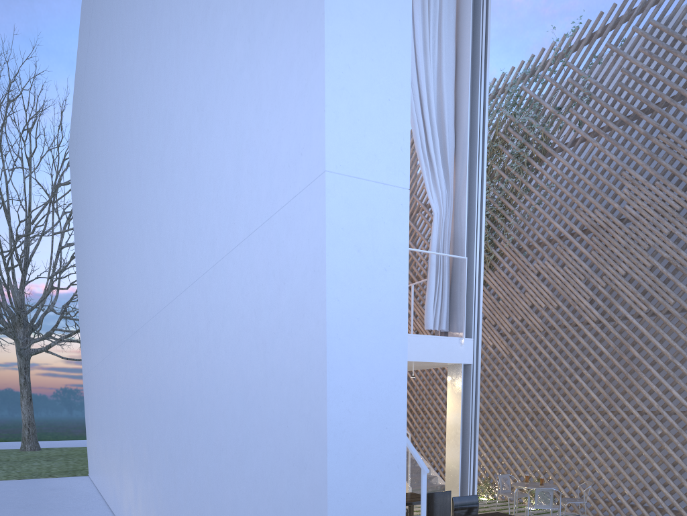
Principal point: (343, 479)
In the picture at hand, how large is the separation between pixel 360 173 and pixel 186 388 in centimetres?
128

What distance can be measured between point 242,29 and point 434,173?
7.87 ft

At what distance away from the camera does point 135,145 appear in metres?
2.83

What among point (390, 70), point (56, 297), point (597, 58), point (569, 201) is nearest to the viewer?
point (390, 70)

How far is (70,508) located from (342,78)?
5.14 metres

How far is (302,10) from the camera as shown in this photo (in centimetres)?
108

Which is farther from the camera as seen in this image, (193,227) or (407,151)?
(193,227)

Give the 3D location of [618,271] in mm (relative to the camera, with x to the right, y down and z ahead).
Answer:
(2279, -1727, 4579)

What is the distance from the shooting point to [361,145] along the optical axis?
106cm

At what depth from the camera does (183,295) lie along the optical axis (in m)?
2.10

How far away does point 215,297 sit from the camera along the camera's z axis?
173 cm

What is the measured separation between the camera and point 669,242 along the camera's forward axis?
13.7 ft

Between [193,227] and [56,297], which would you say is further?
[56,297]

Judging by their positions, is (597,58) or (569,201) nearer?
(597,58)

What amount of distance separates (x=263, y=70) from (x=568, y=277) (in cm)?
429

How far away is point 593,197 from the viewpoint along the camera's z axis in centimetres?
470

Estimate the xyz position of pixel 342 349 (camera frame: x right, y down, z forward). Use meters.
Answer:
(0.00, -0.26, 1.09)

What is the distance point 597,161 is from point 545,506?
2.95 meters

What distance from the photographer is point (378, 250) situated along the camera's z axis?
1.11 m

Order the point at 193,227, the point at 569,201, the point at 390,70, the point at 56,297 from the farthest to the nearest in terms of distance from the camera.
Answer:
the point at 56,297, the point at 569,201, the point at 193,227, the point at 390,70

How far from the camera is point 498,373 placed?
567cm

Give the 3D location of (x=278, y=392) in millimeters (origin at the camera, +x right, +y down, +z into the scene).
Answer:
(-154, -209, 1311)

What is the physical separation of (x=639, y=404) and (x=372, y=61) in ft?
13.5
